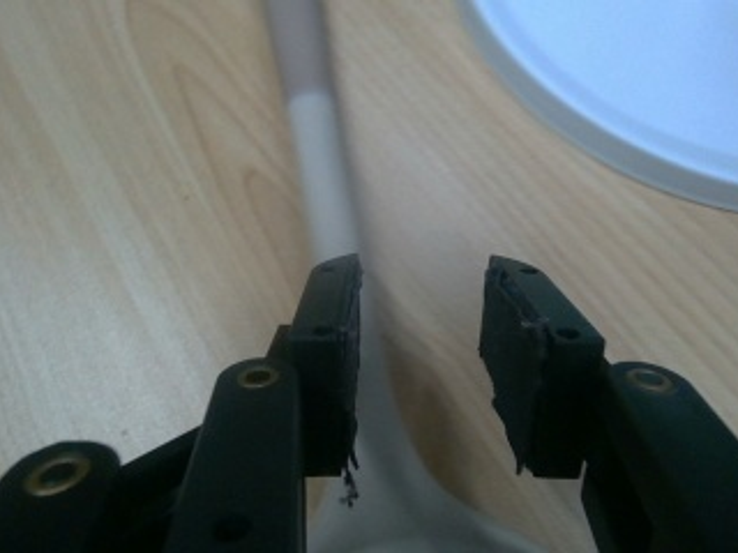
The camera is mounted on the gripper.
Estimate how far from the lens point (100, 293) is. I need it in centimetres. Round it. Maybe 14 cm.
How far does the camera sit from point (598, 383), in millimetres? Approximately 71 mm.
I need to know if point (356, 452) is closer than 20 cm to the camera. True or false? True
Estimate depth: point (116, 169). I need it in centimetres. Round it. Point (116, 169) sits about 15 cm away.
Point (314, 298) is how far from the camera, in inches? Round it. Looks like 3 in.
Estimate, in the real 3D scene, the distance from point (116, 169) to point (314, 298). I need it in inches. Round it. Roughly 4 in.
